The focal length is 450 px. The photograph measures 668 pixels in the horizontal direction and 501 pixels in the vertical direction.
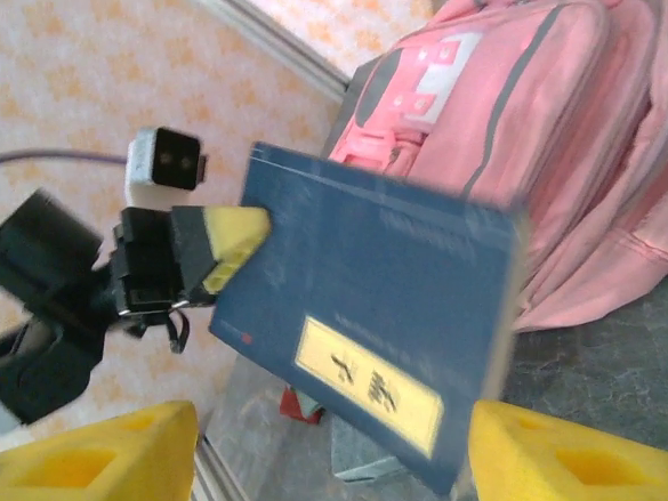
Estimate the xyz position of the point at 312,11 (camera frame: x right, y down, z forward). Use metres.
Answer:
(-0.036, -0.397, 0.741)

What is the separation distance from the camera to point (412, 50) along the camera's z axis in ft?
1.765

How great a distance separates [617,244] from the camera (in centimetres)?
26.3

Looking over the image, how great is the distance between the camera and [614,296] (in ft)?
0.930

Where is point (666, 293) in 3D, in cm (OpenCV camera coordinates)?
(20.8, 2.7, 27.7)

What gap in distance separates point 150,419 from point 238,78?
0.814 m

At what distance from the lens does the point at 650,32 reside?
27.4 cm

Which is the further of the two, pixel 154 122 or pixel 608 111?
pixel 154 122

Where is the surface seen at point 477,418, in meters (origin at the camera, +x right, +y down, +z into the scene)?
(0.029, 0.034, 0.089)

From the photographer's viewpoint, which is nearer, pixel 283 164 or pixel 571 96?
pixel 283 164

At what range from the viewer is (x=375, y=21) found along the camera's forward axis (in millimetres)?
699

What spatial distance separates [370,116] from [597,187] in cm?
33.3

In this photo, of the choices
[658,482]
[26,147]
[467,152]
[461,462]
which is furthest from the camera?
[26,147]

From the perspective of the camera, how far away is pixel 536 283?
0.286 meters

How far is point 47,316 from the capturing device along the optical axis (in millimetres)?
324

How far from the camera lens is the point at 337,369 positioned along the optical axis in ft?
0.778

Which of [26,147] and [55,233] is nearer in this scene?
[55,233]

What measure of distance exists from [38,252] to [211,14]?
621mm

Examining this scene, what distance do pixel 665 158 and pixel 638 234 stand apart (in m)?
0.044

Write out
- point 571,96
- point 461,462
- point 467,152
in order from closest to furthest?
point 461,462 → point 571,96 → point 467,152

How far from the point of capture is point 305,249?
25.0 centimetres

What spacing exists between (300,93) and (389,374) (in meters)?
0.756

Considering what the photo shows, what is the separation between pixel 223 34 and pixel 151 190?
58.7cm
